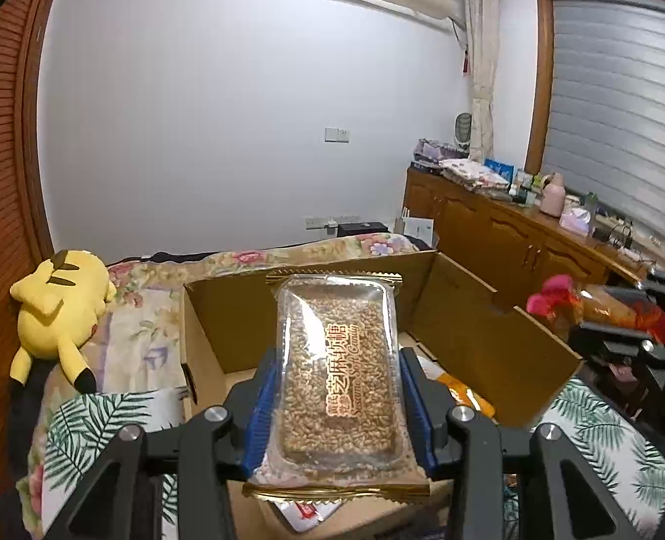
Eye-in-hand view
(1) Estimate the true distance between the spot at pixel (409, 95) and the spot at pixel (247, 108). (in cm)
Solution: The real-world distance between the spot at pixel (409, 95) and the spot at pixel (247, 108) is approximately 113 cm.
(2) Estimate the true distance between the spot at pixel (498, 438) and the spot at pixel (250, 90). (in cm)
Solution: The real-world distance between the spot at pixel (498, 438) and the spot at pixel (250, 90) is approximately 188 cm.
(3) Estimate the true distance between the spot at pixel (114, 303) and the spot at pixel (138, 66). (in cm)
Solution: The real-world distance between the spot at pixel (114, 303) and the spot at pixel (138, 66) is approximately 136 cm.
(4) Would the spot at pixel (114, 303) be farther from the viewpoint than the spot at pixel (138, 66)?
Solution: no
